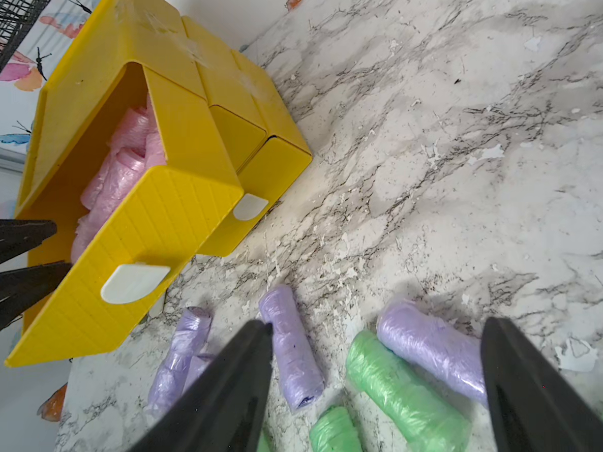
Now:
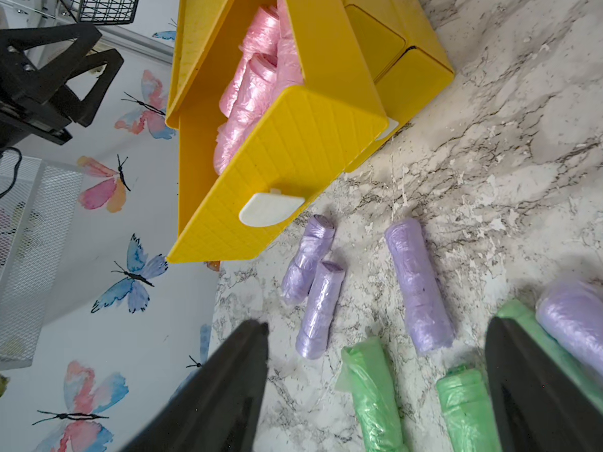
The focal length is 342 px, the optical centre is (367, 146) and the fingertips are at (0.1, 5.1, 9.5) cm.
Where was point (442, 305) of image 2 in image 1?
[312, 358]
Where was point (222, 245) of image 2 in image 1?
[77, 336]
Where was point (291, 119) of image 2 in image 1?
[155, 193]
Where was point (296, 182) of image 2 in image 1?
[162, 253]
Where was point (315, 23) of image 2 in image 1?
[180, 118]
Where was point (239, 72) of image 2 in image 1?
[105, 166]
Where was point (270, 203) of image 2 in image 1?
[135, 274]
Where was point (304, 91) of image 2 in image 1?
[166, 169]
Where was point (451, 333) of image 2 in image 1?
[320, 380]
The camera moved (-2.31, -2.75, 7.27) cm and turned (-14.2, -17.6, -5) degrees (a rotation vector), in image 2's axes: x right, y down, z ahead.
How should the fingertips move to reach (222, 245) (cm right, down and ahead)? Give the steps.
Same point in image 1: (77, 336)
Lens distortion: small, but non-square pixels can throw off triangulation
Depth by eye ≈ 25.8 cm
Right of the camera ≈ -10.9 cm
Down from the camera ≈ 7.0 cm
From the fingertips = (right, down, depth) - fingertips = (-10.9, 7.0, 25.8) - (0.1, 5.1, 9.5) = (-11.0, 1.9, 16.3) cm
Is that point where the fingertips would close? no
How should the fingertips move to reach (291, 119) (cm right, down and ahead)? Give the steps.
Same point in image 1: (155, 193)
Lens distortion: small, but non-square pixels can throw off triangulation
Depth by eye ≈ 17.5 cm
Right of the camera = (x - centre x) × depth / focal length = (291 - 367) × 17.5 / 342 = -3.9 cm
Down from the camera = (y - centre y) × depth / focal length = (119 - 146) × 17.5 / 342 = -1.4 cm
From the fingertips = (right, down, depth) - fingertips = (-3.9, -1.4, 17.5) - (0.1, 5.1, 9.5) = (-4.0, -6.5, 8.0) cm
Is that point where the fingertips would close? no
